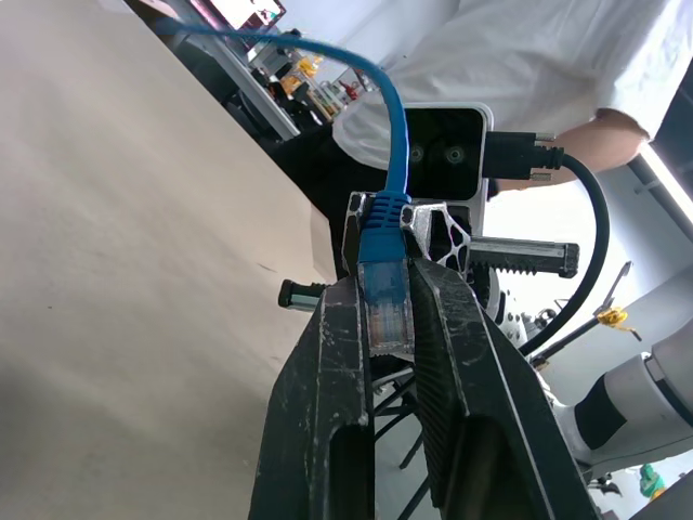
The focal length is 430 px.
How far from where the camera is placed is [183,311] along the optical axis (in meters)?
0.233

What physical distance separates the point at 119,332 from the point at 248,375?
0.253 feet

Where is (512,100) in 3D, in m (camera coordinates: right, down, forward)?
(0.297, -0.289, 0.755)

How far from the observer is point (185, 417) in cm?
18.3

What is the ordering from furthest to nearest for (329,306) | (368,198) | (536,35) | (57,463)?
1. (536,35)
2. (57,463)
3. (368,198)
4. (329,306)

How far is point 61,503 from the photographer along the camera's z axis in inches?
4.94

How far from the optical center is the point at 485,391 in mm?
60

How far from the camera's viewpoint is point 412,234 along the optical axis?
9.8 cm

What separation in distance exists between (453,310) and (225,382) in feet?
0.580

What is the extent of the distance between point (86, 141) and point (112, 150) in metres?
0.020

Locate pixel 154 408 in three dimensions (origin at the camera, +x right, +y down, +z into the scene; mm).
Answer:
(-79, 61, 173)

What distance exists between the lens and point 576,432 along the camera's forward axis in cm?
31.0

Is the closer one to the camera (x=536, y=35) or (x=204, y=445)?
(x=204, y=445)

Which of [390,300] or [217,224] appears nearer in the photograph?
[390,300]

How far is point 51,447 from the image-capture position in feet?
0.435

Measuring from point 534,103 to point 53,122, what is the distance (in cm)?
74.7

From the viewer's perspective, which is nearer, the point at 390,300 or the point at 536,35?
the point at 390,300

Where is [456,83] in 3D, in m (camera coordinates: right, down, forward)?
(0.204, -0.329, 0.783)

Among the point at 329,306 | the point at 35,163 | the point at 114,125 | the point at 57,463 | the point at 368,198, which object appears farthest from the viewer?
the point at 114,125

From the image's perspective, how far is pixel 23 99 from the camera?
234 mm

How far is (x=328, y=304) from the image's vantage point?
0.255ft

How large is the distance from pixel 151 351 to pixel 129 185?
0.412 ft

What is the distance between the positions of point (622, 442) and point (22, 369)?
346 mm
